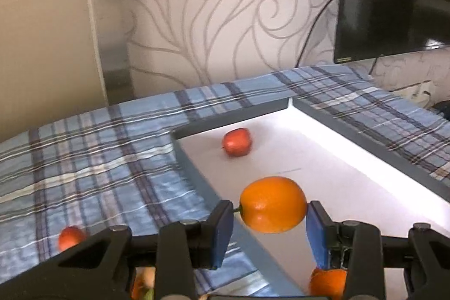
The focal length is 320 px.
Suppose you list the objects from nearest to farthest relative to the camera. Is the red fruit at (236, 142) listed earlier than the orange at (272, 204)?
no
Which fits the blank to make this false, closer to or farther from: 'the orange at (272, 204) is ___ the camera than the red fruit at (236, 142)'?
farther from
